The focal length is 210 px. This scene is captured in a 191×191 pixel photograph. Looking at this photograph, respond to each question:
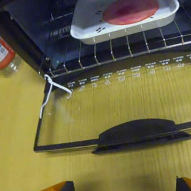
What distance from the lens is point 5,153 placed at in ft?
1.08

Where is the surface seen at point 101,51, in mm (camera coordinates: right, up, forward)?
(7, 70, 290)

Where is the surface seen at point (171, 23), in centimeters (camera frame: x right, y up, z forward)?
(9.8, 11.0, 25.8)

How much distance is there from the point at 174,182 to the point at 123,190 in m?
0.06

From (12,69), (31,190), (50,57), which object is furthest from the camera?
(12,69)

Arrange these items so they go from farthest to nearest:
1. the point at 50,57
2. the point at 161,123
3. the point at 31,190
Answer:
the point at 50,57, the point at 31,190, the point at 161,123

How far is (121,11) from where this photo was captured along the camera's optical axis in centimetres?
27.5

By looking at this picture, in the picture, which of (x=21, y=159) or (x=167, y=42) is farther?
(x=21, y=159)

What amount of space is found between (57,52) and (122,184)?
251mm

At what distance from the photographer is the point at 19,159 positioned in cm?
31.0

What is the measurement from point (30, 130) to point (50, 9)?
10.13 inches

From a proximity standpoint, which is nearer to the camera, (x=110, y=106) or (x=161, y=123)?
(x=161, y=123)

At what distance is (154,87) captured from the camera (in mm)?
282

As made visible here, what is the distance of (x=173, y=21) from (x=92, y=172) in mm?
250

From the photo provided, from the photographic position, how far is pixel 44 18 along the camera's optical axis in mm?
348

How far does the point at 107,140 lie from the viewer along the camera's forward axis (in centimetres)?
23.4

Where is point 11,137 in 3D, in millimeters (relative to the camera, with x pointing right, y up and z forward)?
(-146, -80, 343)

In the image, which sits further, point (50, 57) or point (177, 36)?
point (50, 57)

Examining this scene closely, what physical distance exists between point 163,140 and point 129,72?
0.437 feet

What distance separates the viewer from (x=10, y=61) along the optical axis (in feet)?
1.30

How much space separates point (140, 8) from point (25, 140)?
0.28 m

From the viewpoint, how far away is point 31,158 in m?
0.30

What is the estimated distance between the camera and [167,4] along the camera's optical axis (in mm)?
247
